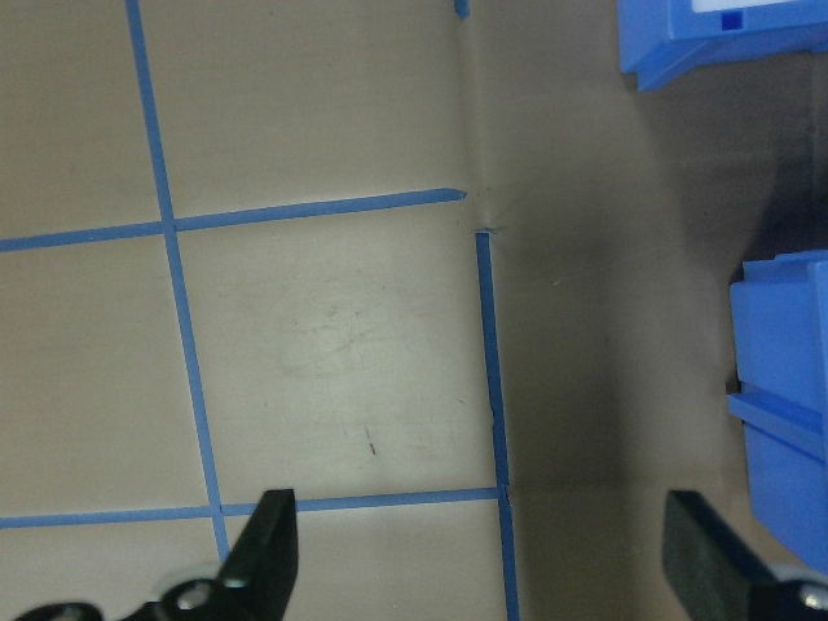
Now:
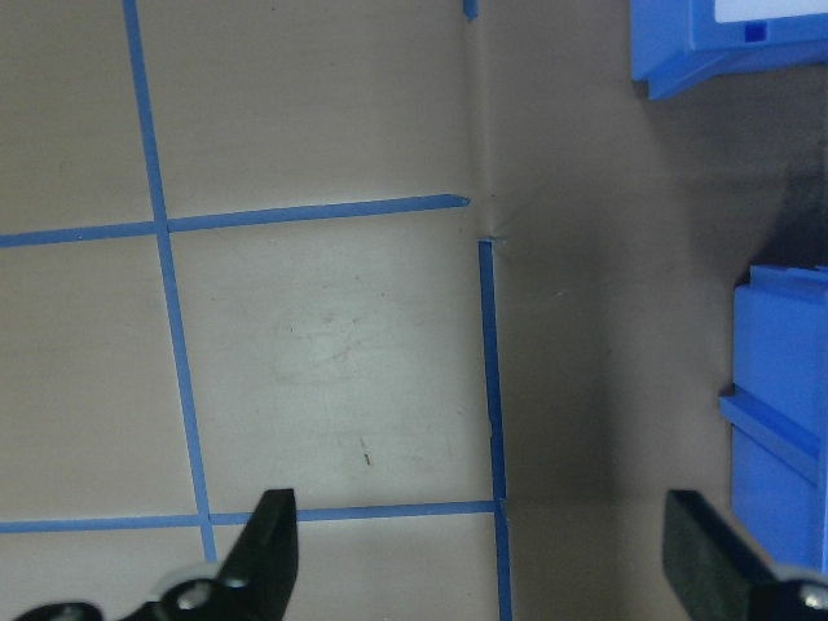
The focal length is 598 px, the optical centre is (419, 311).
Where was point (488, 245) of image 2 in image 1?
[485, 236]
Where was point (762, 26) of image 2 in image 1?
[738, 15]
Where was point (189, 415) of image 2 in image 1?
[199, 410]
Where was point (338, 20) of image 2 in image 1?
[335, 22]
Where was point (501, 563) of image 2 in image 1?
[505, 548]
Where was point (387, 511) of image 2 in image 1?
[393, 499]
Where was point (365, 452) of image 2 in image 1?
[370, 441]
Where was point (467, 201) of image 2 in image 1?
[464, 194]
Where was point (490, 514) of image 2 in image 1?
[494, 500]
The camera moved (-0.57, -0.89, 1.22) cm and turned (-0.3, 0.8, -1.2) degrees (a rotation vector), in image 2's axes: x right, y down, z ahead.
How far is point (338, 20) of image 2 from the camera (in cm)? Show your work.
Match in image 1: (335, 22)
Lens distortion: small
With the camera's turn undone = (335, 22) rotated by (0.3, -0.8, 1.2) degrees = (332, 16)
Shift in x = 332 − 338 = -6 px, too small to triangulate
Estimated depth ≈ 41.6 cm
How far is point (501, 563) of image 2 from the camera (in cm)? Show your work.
Match in image 1: (505, 548)
Lens distortion: small
With the camera's turn undone = (505, 548) rotated by (0.3, -0.8, 1.2) degrees = (491, 546)
Shift in y = 546 − 563 = -17 px
Pixels from centre = 546 − 311 = 235 px
Depth = (focal length × move down − pixels from centre × move ahead) / shift = (598 × (-0.89) − 235 × 1.22) / (-17) = (-532.22 − 286.7) / (-17) = -818.92 / (-17) = 48.2 cm
